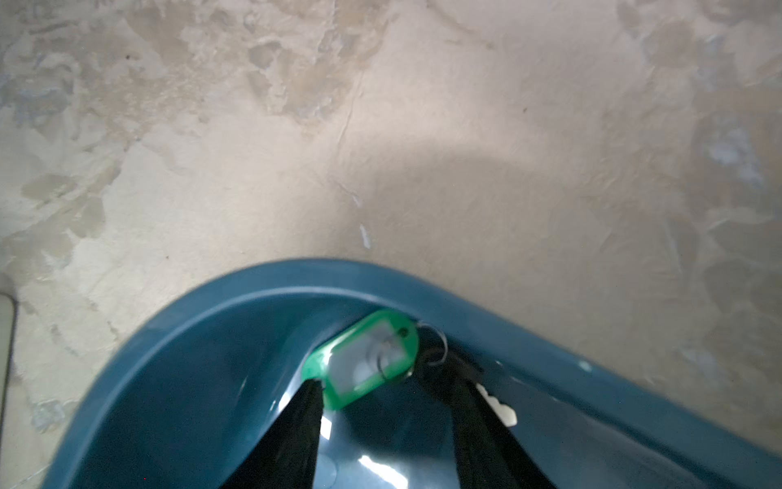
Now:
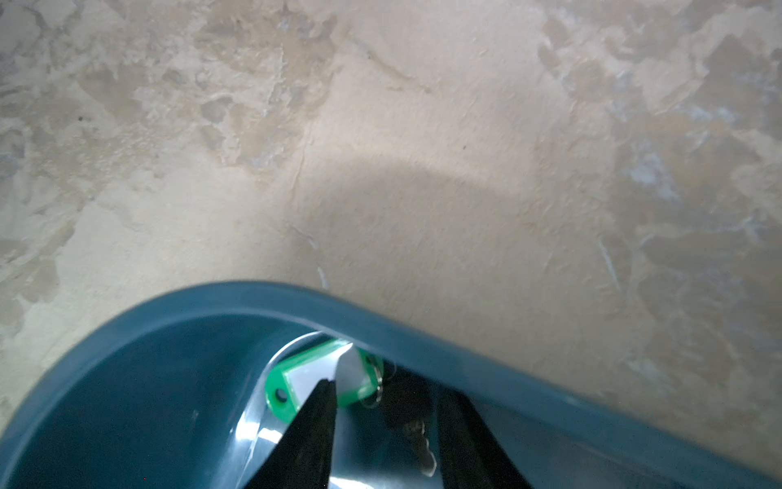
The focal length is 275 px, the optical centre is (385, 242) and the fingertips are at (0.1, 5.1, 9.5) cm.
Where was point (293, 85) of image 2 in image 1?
[344, 33]
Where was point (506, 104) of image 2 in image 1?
[576, 65]
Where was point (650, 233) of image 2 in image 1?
[723, 217]
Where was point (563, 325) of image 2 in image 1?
[614, 306]
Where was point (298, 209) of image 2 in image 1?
[343, 164]
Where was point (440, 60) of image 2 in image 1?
[506, 13]
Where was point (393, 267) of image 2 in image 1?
[438, 231]
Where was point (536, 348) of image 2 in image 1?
[583, 327]
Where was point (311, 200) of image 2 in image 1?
[358, 155]
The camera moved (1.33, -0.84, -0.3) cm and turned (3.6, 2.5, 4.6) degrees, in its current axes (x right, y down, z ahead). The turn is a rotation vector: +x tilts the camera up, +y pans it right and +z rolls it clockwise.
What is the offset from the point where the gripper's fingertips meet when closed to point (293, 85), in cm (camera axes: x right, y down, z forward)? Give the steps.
In image 1: (344, 33)
Lens distortion: small
Corrected for the turn = (344, 33) rotated by (-3.6, -2.5, -4.6) degrees = (318, 62)
Disparity in x = 318 - 293 = 25 px
Pixels from centre = 318 - 385 = -67 px
Depth = (focal length * move right - pixels from centre * move ahead) / disparity = (275 * 1.33 - (-67) * (-0.3)) / 25 = (365.75 - 20.1) / 25 = 345.65 / 25 = 13.8 cm
Right of the camera ≈ -4.7 cm
Down from the camera ≈ -7.3 cm
From the fingertips = (right, down, depth) - fingertips = (-4.7, -7.3, 13.8) - (0.1, 5.1, 9.5) = (-4.8, -12.4, 4.3) cm
Between the fingers? no
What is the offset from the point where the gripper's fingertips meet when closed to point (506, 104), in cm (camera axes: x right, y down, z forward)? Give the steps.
In image 1: (576, 65)
Lens distortion: small
Corrected for the turn = (576, 65) rotated by (-3.6, -2.5, -4.6) degrees = (539, 80)
Disparity in x = 539 - 506 = 33 px
Pixels from centre = 539 - 385 = 154 px
Depth = (focal length * move right - pixels from centre * move ahead) / disparity = (275 * 1.33 - 154 * (-0.3)) / 33 = (365.75 - (-46.2)) / 33 = 411.95 / 33 = 12.5 cm
Right of the camera ≈ 5.5 cm
Down from the camera ≈ -5.8 cm
From the fingertips = (right, down, depth) - fingertips = (5.5, -5.8, 12.5) - (0.1, 5.1, 9.5) = (5.4, -10.9, 3.0) cm
Between the fingers? no
